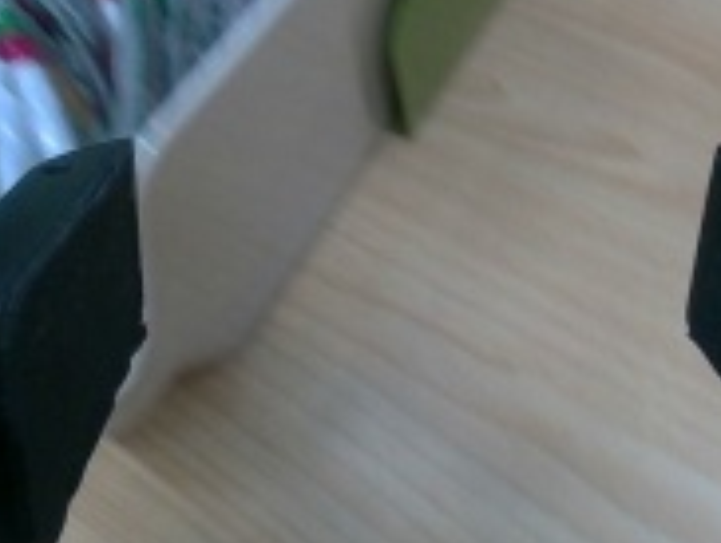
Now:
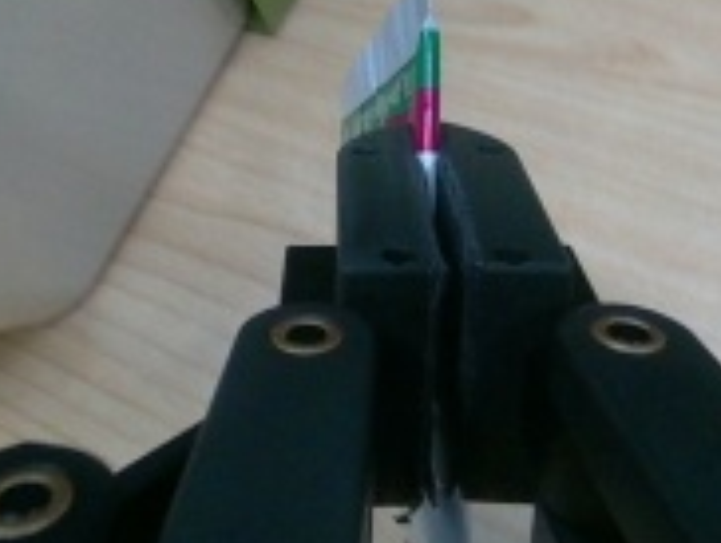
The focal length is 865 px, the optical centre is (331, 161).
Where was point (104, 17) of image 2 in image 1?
[304, 132]
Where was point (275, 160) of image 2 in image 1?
[403, 252]
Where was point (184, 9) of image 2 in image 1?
[351, 119]
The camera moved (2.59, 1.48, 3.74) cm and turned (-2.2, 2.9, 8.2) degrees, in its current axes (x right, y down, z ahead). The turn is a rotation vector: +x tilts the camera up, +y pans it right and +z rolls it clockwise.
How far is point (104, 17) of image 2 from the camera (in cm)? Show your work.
Match in image 1: (304, 132)
Lens distortion: small
Corrected for the turn = (304, 132) rotated by (2.2, -2.9, -8.2) degrees = (254, 106)
Disparity in x = 254 − 104 = 150 px
Pixels from centre = 254 − 331 = -77 px
Depth = (focal length × move right − pixels from centre × move ahead) ÷ disparity = (865 × 2.59 − (-77) × 3.74) ÷ 150 = (2240.35 − (-287.98)) ÷ 150 = 2528.33 ÷ 150 = 16.9 cm
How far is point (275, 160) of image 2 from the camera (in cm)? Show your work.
Match in image 1: (403, 252)
Lens distortion: small
Corrected for the turn = (403, 252) rotated by (2.2, -2.9, -8.2) degrees = (369, 210)
Disparity in x = 369 − 275 = 94 px
Pixels from centre = 369 − 331 = 38 px
Depth = (focal length × move right − pixels from centre × move ahead) ÷ disparity = (865 × 2.59 − 38 × 3.74) ÷ 94 = (2240.35 − 142.12) ÷ 94 = 2098.23 ÷ 94 = 22.3 cm
